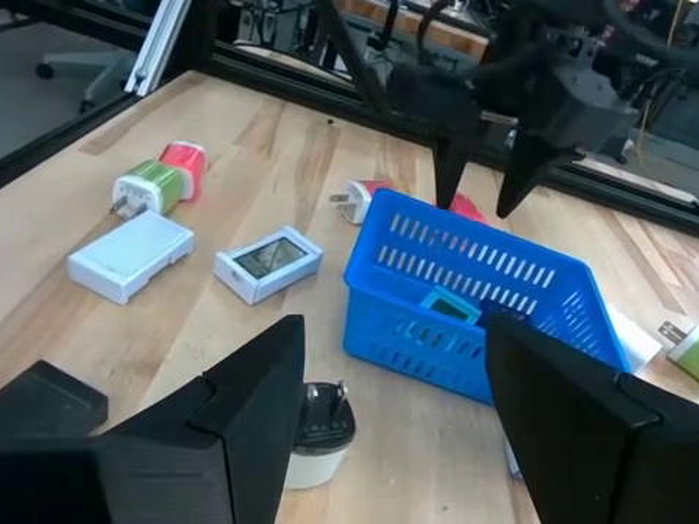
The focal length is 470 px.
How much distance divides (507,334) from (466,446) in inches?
6.92

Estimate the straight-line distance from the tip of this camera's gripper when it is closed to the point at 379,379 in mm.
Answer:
160

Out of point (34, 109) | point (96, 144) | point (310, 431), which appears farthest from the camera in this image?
point (34, 109)

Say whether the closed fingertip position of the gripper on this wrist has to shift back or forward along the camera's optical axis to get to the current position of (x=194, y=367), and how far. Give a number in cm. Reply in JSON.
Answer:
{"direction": "forward", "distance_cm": 12.5}

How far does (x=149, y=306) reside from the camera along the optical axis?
0.255 metres

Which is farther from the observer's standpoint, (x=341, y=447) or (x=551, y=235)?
(x=551, y=235)

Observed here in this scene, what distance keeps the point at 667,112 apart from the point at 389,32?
415.8 centimetres

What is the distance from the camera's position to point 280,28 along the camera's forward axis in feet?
4.855

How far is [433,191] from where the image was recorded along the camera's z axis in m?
0.470

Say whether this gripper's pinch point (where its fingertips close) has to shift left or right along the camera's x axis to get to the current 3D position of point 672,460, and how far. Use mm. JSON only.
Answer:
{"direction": "right", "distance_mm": 23}

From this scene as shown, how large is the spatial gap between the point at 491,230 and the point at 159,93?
350 mm

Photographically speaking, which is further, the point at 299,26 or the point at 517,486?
the point at 299,26

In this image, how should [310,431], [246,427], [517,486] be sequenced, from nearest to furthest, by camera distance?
1. [246,427]
2. [310,431]
3. [517,486]

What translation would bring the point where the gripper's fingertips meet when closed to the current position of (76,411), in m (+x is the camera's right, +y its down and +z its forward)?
(-0.121, 0.042, 0.081)

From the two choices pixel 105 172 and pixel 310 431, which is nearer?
pixel 310 431

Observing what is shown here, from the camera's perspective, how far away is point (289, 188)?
394 mm

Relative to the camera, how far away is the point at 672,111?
14.092 ft

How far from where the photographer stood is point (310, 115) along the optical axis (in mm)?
533

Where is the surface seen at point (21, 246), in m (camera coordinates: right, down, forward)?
(-0.180, -0.008, 0.261)

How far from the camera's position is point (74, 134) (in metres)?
0.364

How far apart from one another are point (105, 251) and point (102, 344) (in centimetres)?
5.3

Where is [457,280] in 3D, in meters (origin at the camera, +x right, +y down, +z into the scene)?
(0.076, 0.013, 0.331)

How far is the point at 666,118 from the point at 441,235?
5.129 m

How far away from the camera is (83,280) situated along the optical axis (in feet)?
0.819

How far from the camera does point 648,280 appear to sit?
0.458 metres

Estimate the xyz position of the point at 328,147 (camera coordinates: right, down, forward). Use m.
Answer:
(-0.021, -0.116, 0.480)

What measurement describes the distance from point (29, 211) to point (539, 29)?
0.330 meters
